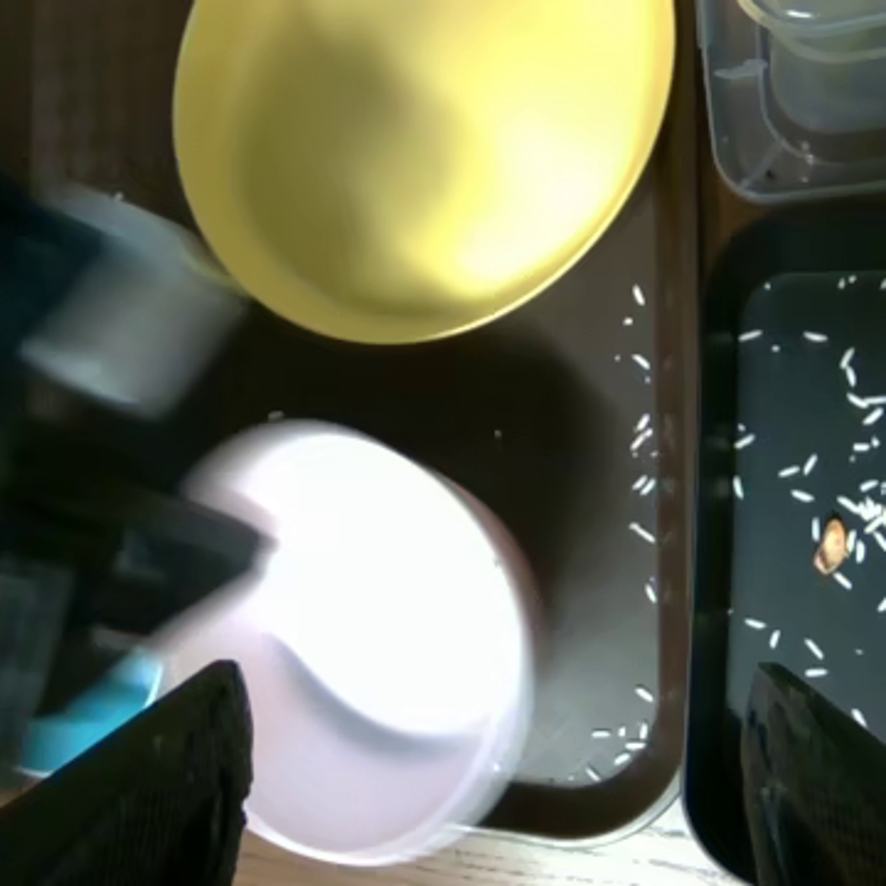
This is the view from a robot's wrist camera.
- What's the hand-relative offset to the black tray at (776, 294)? Roughly is fine.
- right 9 cm, up 1 cm and forward 18 cm
